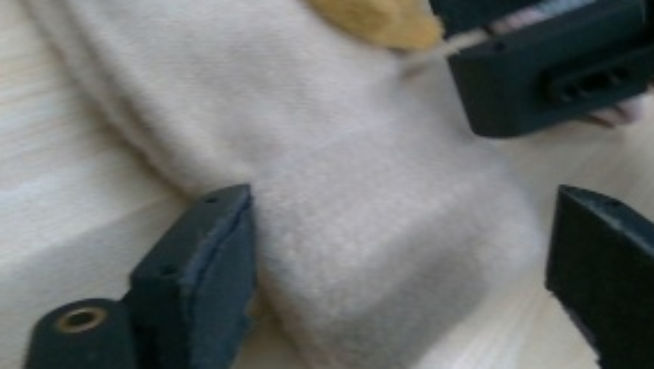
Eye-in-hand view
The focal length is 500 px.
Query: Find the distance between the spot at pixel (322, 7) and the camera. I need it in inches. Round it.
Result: 6 inches
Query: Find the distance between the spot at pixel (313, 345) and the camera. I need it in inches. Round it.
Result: 5 inches
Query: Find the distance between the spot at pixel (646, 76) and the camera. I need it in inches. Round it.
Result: 4 inches
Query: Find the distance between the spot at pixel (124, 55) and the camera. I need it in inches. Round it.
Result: 5 inches
